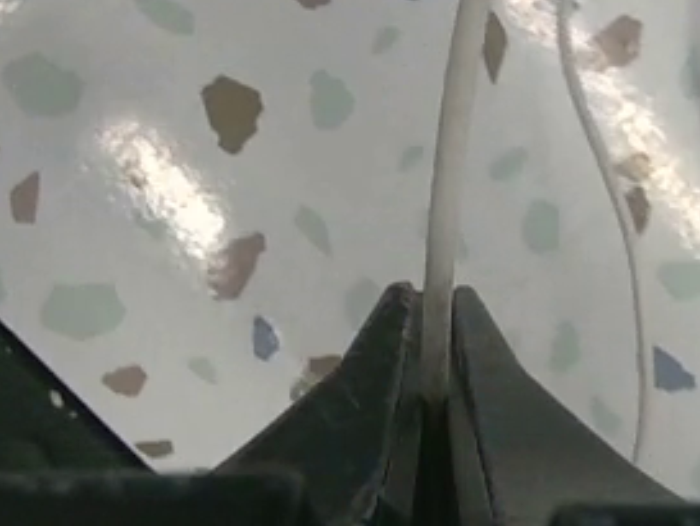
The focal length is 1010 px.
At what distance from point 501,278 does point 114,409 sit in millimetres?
109

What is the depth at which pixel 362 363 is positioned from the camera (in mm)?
110

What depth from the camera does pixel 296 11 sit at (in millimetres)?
256

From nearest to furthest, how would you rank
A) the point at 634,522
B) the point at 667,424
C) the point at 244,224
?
the point at 634,522, the point at 244,224, the point at 667,424

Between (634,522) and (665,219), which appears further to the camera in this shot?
(665,219)

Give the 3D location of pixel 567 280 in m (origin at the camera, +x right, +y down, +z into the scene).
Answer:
(0.061, 0.005, 0.278)

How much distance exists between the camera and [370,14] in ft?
0.843

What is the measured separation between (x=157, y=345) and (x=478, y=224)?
9.1 centimetres

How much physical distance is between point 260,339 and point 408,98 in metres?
0.076

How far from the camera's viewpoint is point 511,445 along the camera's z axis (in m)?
0.086

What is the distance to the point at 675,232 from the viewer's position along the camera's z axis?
0.906 ft

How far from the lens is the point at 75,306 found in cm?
27.2

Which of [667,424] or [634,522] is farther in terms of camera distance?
[667,424]

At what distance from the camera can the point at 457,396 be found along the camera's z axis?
103mm

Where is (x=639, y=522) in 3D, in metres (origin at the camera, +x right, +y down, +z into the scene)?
(0.010, 0.009, 0.033)

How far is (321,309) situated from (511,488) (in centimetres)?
20.1

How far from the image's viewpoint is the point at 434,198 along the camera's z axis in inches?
10.51

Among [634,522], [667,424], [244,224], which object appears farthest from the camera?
[667,424]

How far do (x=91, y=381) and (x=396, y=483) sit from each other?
0.208 m

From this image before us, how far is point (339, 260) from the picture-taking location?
27.3 centimetres

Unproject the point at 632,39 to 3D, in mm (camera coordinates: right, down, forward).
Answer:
(76, -60, 262)

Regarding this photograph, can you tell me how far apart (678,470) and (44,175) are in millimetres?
195
